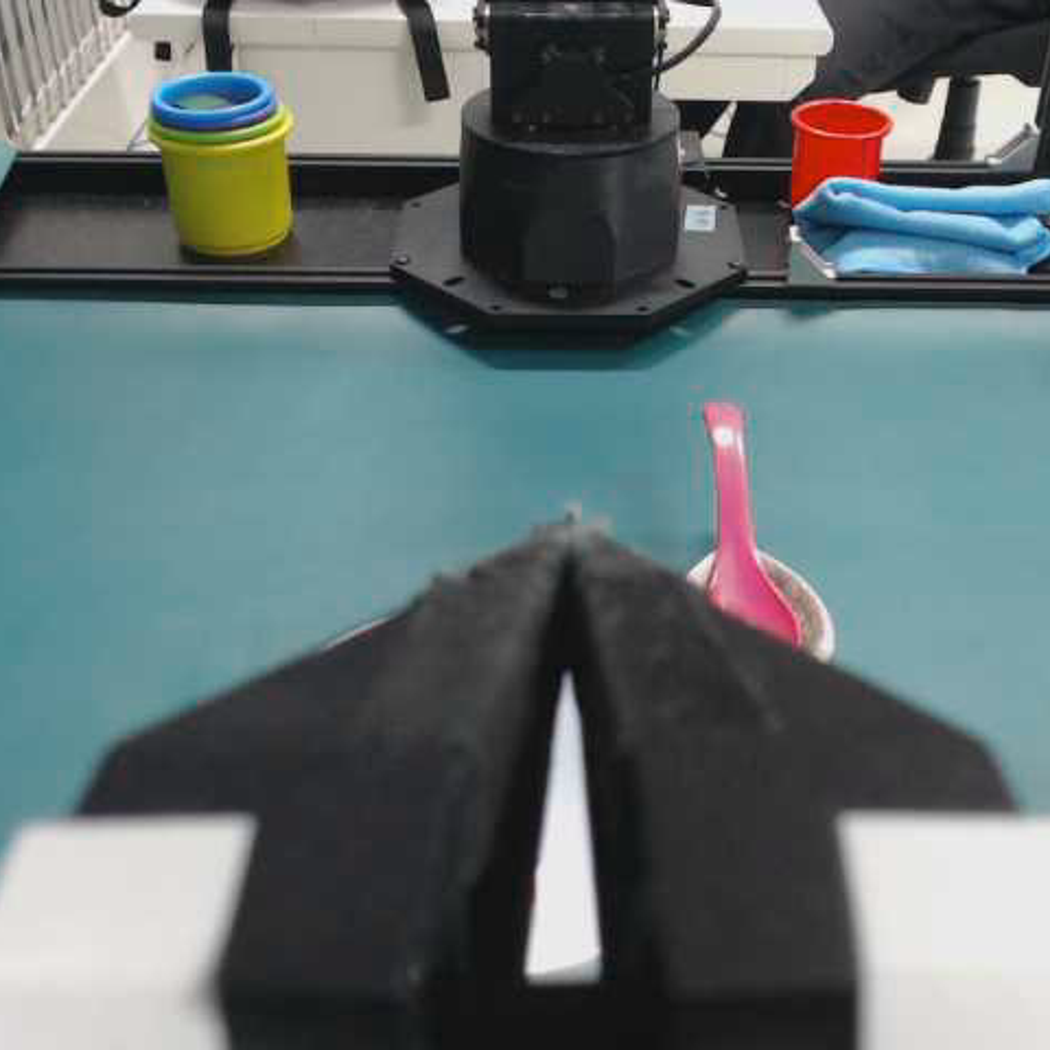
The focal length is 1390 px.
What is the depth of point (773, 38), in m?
1.283
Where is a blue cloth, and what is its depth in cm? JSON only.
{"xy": [932, 226], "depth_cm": 86.7}
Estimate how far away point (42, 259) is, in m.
0.832
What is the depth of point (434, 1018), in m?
0.059
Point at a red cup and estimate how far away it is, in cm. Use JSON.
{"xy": [838, 145], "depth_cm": 89.0}
